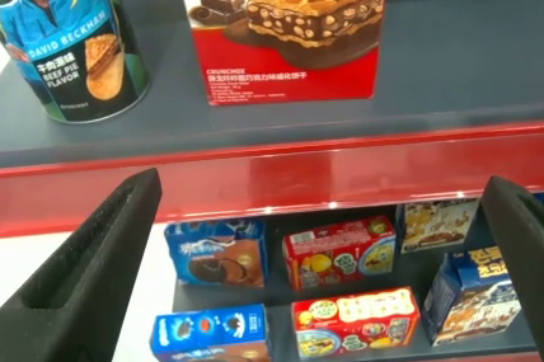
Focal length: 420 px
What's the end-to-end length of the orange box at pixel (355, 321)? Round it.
0.14 m
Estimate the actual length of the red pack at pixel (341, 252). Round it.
0.15 m
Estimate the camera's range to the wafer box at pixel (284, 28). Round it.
0.21 m
